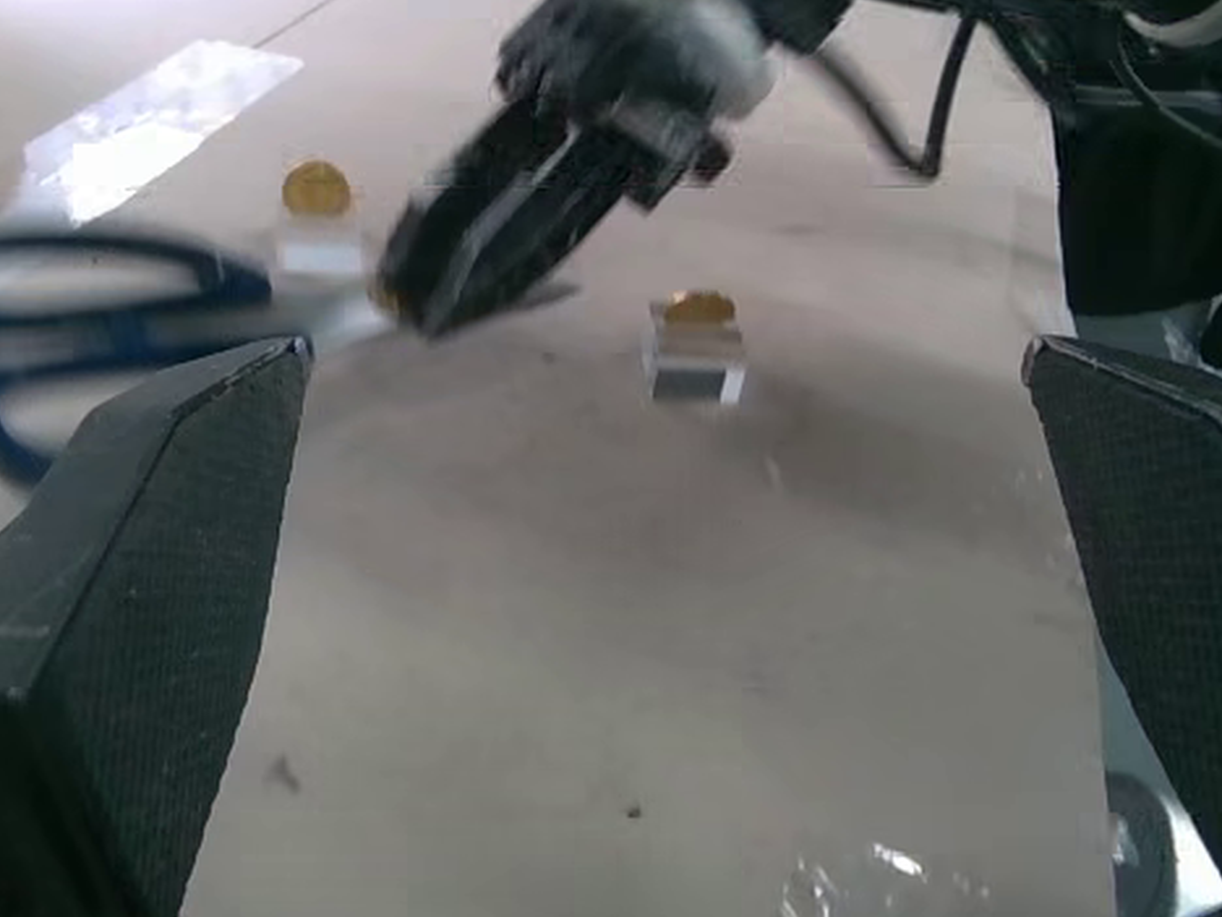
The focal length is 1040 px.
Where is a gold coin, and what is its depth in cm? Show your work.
Location: (317, 192)
Endpoints: (283, 190), (351, 190)
Size in pixels = 351 - 283 = 68 px
Actual size ≈ 2.3 cm
Depth = focal length * actual size / size in pixels = 1040 * 2.3 / 68 = 35.2 cm
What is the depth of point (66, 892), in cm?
6.1
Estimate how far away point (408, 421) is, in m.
0.30
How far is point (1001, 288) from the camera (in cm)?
39.4
